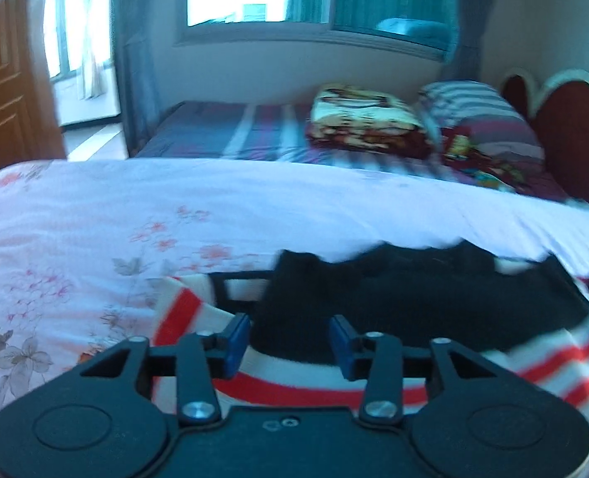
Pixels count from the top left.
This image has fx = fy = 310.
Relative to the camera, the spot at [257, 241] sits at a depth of 0.30 metres.
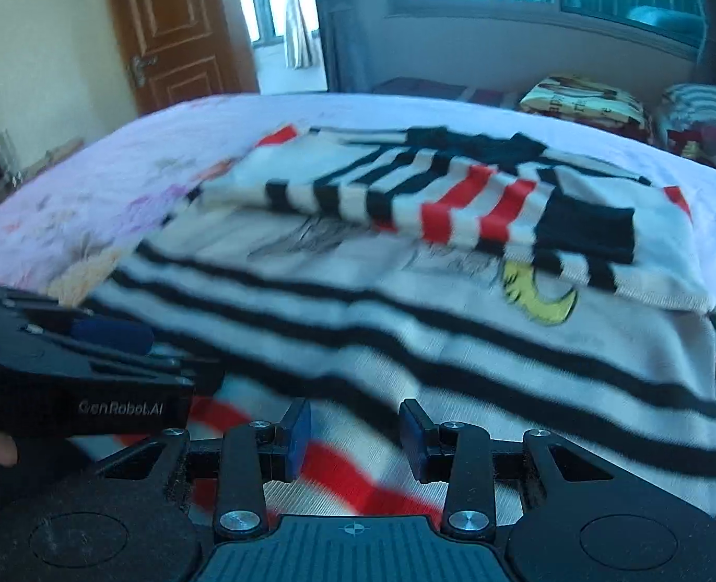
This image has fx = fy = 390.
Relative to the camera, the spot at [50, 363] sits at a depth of 0.09 metres.
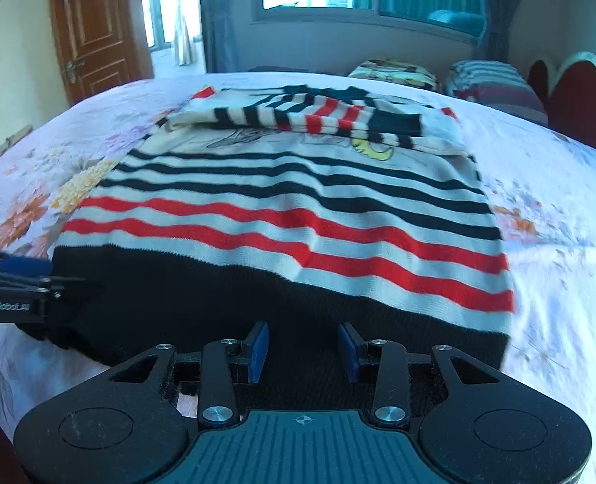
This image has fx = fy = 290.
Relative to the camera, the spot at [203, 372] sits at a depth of 0.07 metres.
